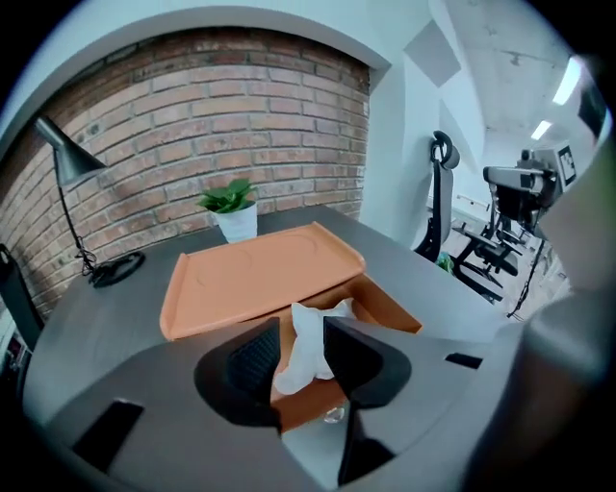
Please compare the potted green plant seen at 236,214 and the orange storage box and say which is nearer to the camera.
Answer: the orange storage box
